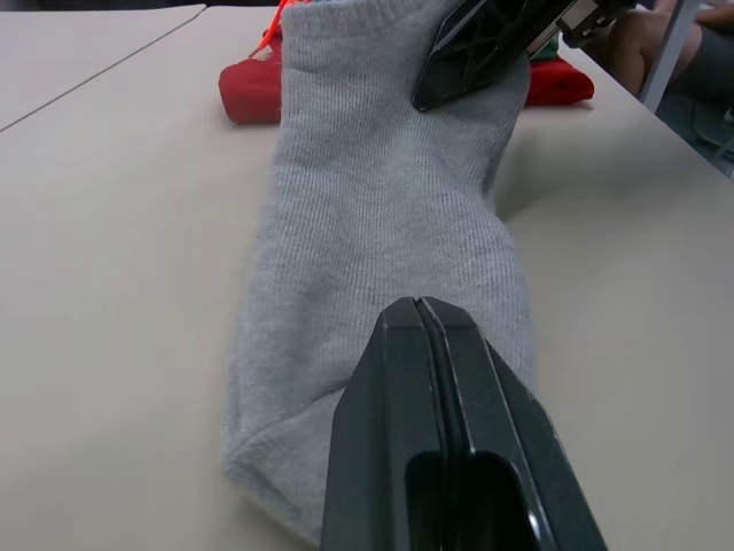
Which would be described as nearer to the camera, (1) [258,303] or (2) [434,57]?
(1) [258,303]

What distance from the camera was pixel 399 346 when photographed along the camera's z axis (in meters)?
0.071

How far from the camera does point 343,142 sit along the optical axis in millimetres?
148

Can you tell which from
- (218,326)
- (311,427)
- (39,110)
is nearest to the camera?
(311,427)

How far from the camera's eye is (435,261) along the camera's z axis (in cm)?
12.0

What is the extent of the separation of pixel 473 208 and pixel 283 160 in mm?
60

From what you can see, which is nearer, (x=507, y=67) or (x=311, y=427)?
(x=311, y=427)

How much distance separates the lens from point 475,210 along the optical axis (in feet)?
0.432

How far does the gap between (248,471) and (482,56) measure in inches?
5.83

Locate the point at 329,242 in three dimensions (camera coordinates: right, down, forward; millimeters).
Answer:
(-10, -8, 122)

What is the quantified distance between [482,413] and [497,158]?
12.0cm

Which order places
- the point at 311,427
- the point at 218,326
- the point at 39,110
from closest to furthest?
the point at 311,427, the point at 218,326, the point at 39,110

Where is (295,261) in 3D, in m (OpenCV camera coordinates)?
(-0.018, -0.003, 0.114)

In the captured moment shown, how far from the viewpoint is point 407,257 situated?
0.402 ft

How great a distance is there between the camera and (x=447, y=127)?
0.522 ft

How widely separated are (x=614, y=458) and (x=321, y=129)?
124 mm

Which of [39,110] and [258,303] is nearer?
[258,303]

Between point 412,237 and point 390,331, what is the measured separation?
5.8 cm

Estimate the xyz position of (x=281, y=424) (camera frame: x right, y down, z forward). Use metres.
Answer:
(-0.016, 0.029, 0.086)

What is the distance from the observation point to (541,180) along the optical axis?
217 millimetres

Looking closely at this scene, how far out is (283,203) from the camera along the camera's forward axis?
5.07 inches

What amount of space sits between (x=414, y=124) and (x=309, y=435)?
115mm

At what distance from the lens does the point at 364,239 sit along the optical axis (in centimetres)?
12.8
